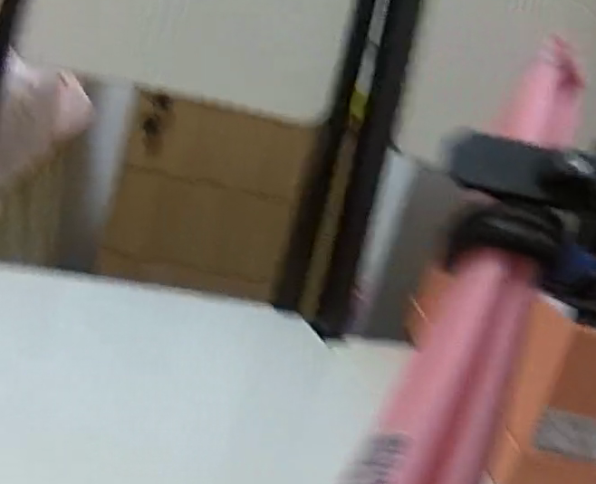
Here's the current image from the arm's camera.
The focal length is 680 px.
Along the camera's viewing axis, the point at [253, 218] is 115.4 cm out.
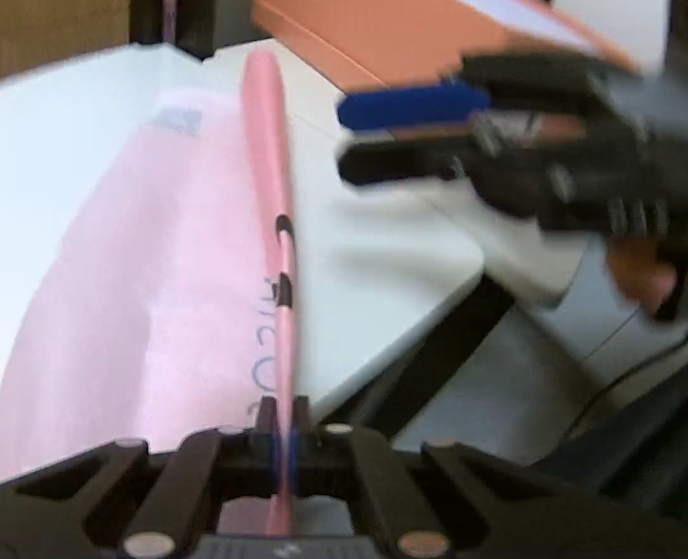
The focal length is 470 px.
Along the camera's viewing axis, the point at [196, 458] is 8.5 cm out.
